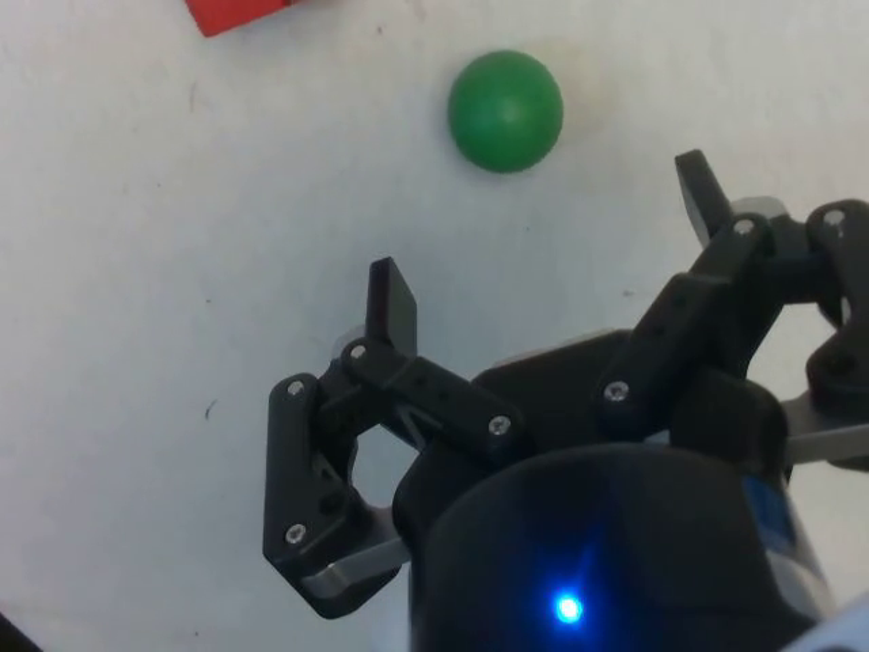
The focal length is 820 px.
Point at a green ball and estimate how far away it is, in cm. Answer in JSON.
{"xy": [505, 112], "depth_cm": 29.7}
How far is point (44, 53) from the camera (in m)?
0.327
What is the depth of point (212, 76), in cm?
33.1
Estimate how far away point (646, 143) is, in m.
0.342
